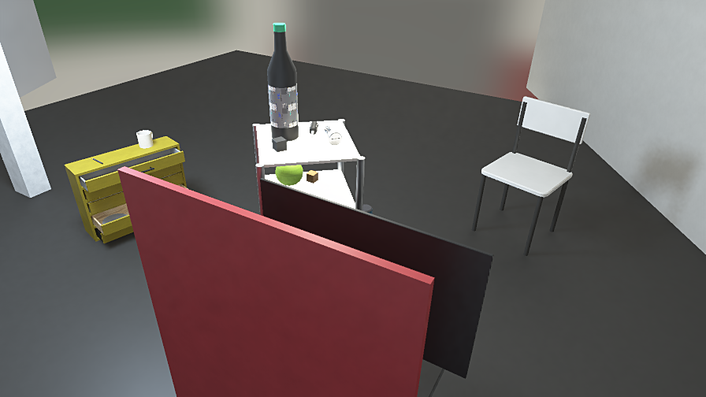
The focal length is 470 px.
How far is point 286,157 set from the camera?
119.7 cm

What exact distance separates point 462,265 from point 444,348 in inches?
9.64

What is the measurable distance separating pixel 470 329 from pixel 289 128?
687 mm

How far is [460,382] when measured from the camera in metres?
2.13

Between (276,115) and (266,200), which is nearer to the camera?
(266,200)

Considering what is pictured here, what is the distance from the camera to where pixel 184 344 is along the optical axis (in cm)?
137.3

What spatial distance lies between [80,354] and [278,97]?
1.79 meters

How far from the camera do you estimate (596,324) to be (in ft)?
8.10

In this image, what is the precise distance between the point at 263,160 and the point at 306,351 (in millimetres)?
476

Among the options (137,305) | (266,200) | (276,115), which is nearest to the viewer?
(266,200)

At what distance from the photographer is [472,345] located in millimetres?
1029

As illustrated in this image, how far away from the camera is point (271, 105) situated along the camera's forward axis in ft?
4.08

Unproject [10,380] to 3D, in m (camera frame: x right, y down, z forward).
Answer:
(-1.526, 0.809, 2.087)

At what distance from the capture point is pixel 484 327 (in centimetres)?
243.1

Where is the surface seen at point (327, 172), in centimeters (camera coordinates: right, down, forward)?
(-8.2, -8.5, 150.0)

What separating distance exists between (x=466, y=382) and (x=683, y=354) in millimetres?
1131

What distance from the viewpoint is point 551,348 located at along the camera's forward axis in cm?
232.0

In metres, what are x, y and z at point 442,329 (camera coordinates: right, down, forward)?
(0.201, 0.296, 1.055)

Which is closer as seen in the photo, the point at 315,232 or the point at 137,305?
the point at 315,232

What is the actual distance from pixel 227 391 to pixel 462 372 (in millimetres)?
704

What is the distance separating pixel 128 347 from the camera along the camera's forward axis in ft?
7.41

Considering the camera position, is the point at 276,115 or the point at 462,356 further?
the point at 276,115

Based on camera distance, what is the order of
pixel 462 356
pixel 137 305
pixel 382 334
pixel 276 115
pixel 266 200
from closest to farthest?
pixel 382 334
pixel 462 356
pixel 266 200
pixel 276 115
pixel 137 305
